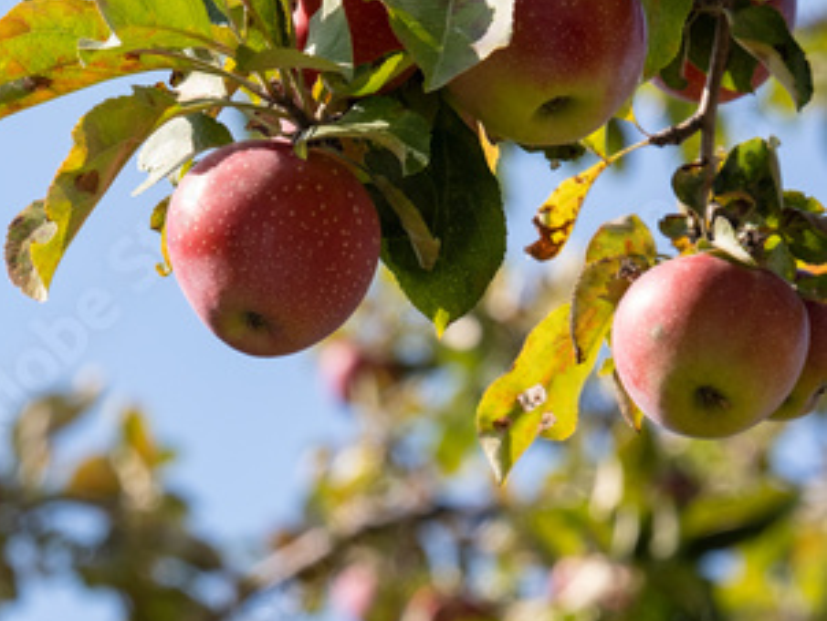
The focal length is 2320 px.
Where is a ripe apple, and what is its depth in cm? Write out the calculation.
Location: (272, 244)
Opposite edges: (195, 165), (343, 321)
Size in the image = √((343 - 195)² + (321 - 165)²) = 215 px
Physical size ≈ 7.3 cm
Distance from the camera = focal length × physical size / size in the image = 2320 × 7.3 / 215 = 78.8 cm
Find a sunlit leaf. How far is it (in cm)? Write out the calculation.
Location: (450, 222)
Opposite edges: (439, 332), (453, 113)
Size in the image = √((453 - 439)² + (332 - 113)²) = 219 px
Physical size ≈ 7.7 cm
Distance from the camera = focal length × physical size / size in the image = 2320 × 7.7 / 219 = 81.6 cm
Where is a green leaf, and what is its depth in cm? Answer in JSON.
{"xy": [9, 67], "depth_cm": 79.0}
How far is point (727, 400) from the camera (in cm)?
80.5
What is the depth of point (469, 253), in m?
0.81
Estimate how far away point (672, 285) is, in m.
0.81
